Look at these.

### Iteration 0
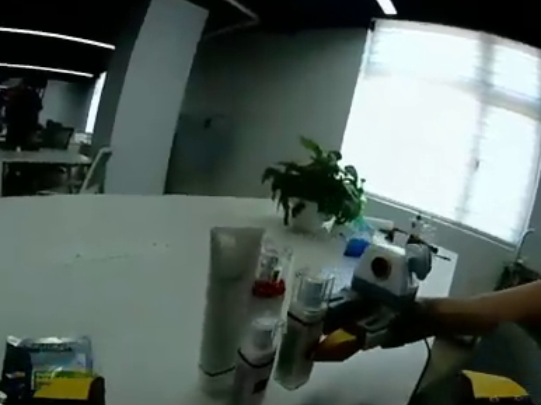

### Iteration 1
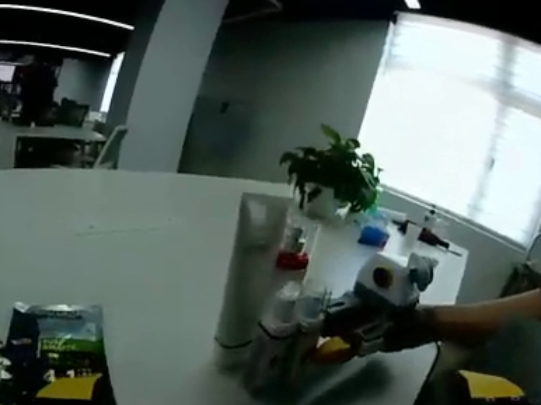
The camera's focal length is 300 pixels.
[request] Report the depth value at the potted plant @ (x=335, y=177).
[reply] That's 1.074 m.
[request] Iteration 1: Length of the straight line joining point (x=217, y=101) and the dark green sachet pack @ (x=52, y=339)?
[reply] That's roughly 4.009 m.
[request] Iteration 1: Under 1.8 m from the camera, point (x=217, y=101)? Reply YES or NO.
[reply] NO.
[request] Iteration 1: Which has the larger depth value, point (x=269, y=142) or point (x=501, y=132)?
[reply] Point (x=269, y=142), by depth.
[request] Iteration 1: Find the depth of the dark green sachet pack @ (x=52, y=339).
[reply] Approximately 0.220 m.
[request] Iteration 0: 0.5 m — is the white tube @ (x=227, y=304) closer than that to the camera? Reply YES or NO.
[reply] YES.
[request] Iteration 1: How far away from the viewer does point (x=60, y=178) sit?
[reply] It's 0.763 m away.
